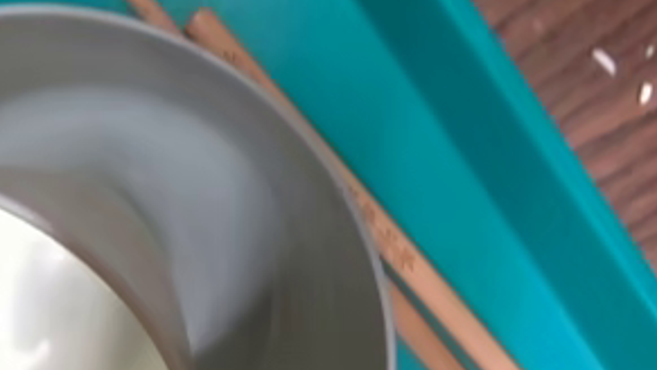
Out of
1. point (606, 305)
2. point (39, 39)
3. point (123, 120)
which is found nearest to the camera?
point (39, 39)

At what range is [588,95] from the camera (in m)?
0.177

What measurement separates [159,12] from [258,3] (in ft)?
0.073

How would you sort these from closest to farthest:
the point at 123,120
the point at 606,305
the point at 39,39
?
the point at 39,39 → the point at 123,120 → the point at 606,305

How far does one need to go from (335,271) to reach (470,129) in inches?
1.74

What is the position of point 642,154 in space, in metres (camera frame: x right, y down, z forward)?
(0.069, -0.007, 0.180)

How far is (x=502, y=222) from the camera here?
17.4 cm

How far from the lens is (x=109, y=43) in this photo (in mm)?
125

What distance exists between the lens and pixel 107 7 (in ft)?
0.524

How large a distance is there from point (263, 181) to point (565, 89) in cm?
7.2

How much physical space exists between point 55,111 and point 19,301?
4.2 centimetres

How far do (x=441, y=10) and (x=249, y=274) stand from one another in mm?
69

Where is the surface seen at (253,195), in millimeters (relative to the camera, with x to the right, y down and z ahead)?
(-17, 2, 161)

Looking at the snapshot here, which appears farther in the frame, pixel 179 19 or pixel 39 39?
pixel 179 19

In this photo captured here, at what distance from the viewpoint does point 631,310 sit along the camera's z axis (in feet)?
0.559

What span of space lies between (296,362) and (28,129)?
75 mm

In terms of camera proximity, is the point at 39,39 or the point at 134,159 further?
the point at 134,159

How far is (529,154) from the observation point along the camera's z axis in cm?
16.3

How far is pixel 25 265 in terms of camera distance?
14.9 centimetres

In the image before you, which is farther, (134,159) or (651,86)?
(651,86)

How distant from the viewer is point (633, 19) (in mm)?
176

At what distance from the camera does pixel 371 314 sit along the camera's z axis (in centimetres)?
13.9

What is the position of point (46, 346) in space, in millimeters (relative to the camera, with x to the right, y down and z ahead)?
(-61, 35, 151)
